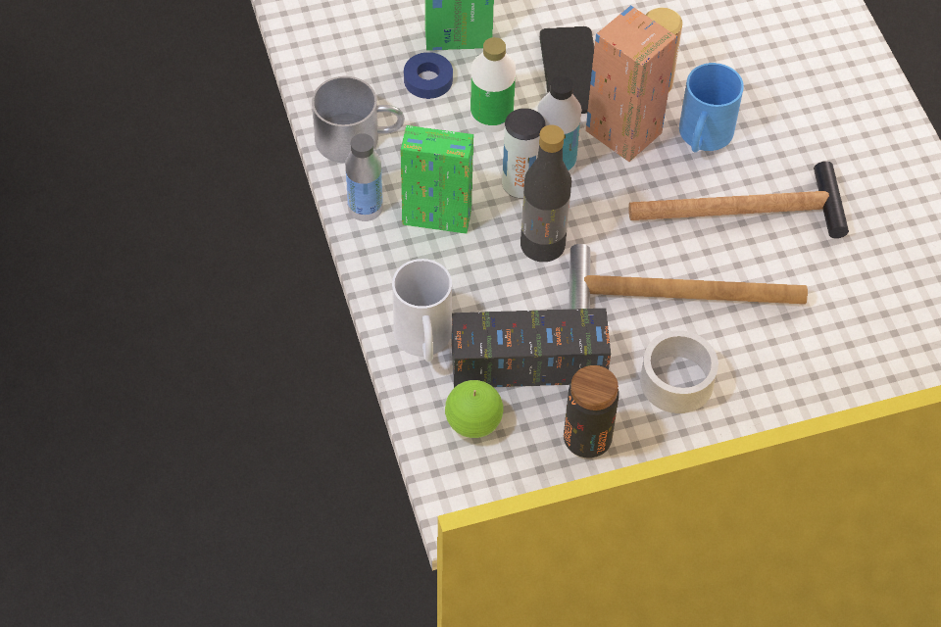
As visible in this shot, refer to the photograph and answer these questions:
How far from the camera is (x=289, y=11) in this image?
2.76 metres

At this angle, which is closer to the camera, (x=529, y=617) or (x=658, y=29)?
(x=529, y=617)

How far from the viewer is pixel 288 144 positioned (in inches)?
147.31

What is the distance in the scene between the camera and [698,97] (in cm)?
265.0

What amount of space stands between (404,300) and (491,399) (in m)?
0.20

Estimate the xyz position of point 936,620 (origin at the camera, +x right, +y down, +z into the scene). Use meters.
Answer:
(0.673, 0.444, 2.768)

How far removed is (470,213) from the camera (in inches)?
100.51

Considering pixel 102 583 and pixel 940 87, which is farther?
pixel 940 87

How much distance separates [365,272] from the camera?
2.51 meters

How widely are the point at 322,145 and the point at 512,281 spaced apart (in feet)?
1.08

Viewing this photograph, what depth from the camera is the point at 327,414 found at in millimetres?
3407

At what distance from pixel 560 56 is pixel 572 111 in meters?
0.23

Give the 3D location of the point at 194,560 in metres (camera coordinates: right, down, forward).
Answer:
(-0.467, 0.419, 3.246)

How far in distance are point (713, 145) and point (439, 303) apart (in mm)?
507

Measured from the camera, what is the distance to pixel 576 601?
2.32 meters

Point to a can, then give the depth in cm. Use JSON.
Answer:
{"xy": [520, 148], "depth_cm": 249.0}

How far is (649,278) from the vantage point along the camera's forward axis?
248.7 centimetres

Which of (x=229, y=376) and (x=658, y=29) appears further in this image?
(x=229, y=376)
